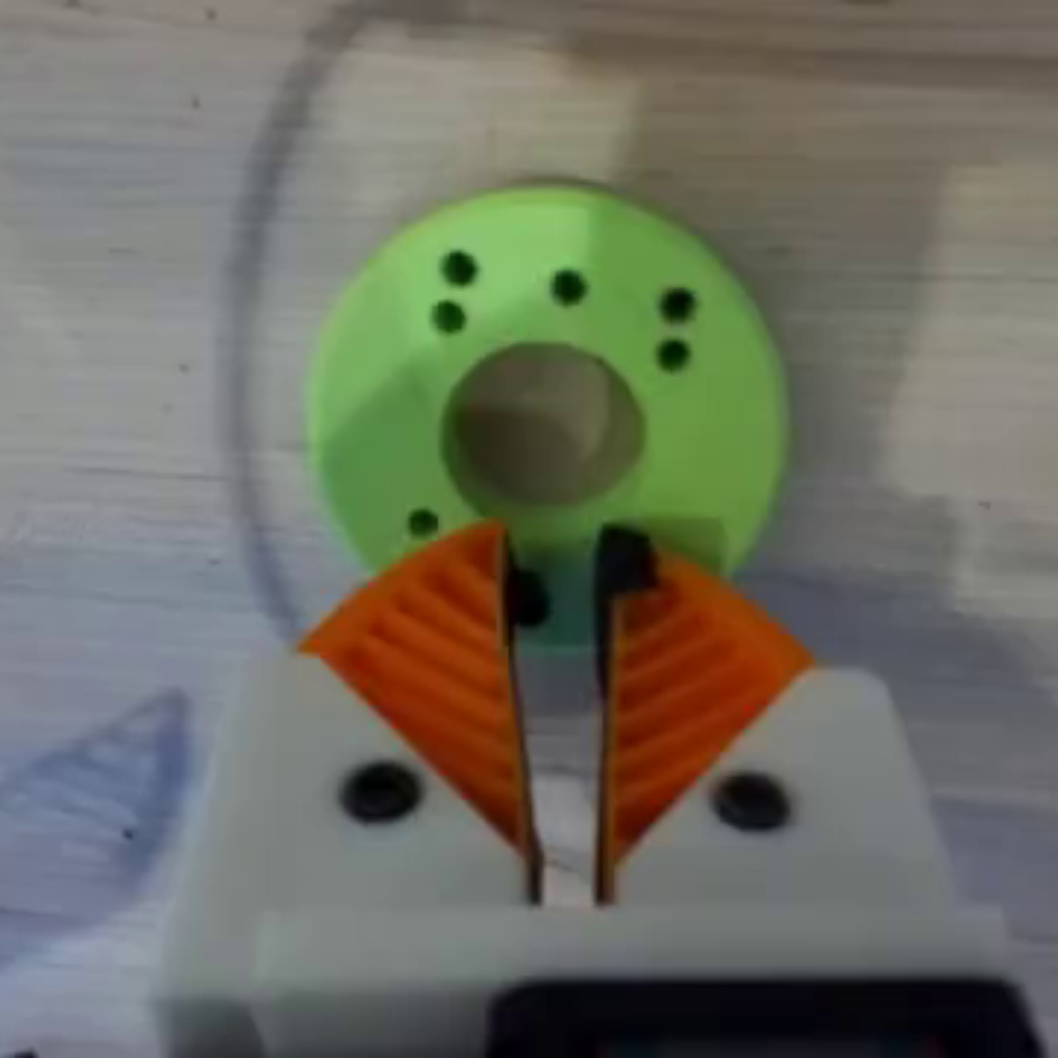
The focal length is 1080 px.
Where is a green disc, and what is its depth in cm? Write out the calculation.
Location: (542, 265)
Opposite edges: (324, 330), (780, 467)
Apparent span = sqrt((780 - 324)^2 + (467 - 330)^2) = 476 px
True span ≈ 8.6 cm
Distance from the camera = focal length * true span / apparent span = 1080 * 8.6 / 476 = 19.5 cm
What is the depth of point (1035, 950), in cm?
25.3
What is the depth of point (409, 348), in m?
0.19
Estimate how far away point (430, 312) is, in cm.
18.8
